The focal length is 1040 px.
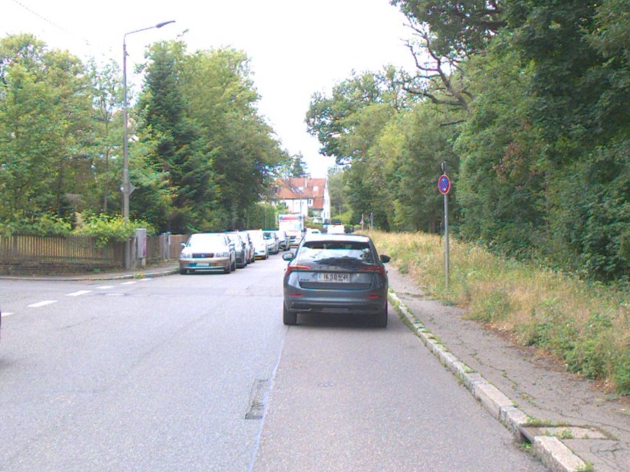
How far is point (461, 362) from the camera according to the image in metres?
11.7

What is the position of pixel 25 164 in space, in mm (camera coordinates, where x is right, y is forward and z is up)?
(-8458, 30449, 2002)

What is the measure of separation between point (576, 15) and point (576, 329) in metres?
9.08

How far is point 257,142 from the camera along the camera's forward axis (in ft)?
228

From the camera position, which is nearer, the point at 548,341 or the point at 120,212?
the point at 548,341

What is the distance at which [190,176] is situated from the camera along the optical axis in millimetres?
50873

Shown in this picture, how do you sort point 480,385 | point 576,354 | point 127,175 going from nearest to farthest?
point 480,385 → point 576,354 → point 127,175

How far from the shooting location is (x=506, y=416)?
8809 millimetres

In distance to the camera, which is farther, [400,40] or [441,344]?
[400,40]

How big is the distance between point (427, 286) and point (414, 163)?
36458mm

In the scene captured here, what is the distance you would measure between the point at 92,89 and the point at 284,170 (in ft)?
121

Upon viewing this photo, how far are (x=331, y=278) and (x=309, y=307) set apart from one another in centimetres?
55

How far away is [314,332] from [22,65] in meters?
24.6

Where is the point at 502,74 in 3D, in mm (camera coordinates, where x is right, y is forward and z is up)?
(8020, 44326, 6596)

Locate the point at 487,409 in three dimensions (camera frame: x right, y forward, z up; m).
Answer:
(1.54, 9.29, -1.48)

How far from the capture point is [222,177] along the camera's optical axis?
64.9 m

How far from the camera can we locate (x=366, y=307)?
15979 millimetres

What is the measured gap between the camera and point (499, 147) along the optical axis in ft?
139

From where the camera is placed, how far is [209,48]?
79.9 meters

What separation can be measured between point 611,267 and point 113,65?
1873cm

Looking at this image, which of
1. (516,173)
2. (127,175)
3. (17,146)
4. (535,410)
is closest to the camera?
(535,410)

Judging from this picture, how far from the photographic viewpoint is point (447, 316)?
18593 mm

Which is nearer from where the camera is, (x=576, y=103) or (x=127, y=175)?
(x=576, y=103)
